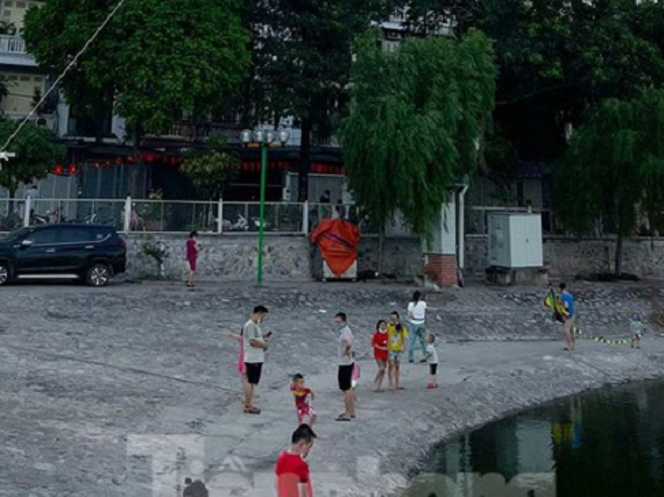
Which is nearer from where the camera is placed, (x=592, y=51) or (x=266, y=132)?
(x=266, y=132)

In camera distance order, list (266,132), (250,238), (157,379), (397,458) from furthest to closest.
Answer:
1. (250,238)
2. (266,132)
3. (157,379)
4. (397,458)

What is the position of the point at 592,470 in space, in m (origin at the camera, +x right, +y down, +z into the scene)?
(4.44, 3.78, 12.90)

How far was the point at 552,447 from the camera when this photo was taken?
562 inches

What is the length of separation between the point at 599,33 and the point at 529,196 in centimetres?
1249

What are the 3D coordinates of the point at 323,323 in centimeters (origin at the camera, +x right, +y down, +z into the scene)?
(-24, 219, 2219)

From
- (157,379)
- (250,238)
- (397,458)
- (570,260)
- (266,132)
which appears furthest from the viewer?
(570,260)

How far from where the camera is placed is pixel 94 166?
3451cm

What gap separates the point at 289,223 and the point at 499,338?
8949mm

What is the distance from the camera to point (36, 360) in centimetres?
1583

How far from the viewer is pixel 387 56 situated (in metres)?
26.7

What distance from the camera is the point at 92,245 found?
78.1 ft

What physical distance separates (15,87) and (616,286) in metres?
27.9

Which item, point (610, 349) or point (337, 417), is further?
point (610, 349)

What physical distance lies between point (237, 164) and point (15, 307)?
13.4 meters

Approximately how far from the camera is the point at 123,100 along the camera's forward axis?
2779 centimetres

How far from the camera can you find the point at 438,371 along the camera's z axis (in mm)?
18600

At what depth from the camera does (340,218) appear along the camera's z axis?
2843 cm

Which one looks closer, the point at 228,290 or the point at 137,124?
the point at 228,290

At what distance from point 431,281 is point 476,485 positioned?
1575 cm

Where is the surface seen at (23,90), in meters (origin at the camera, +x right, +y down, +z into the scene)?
(-14.29, -7.35, 34.78)

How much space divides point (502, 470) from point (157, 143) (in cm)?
2700

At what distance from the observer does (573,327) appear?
23379 millimetres
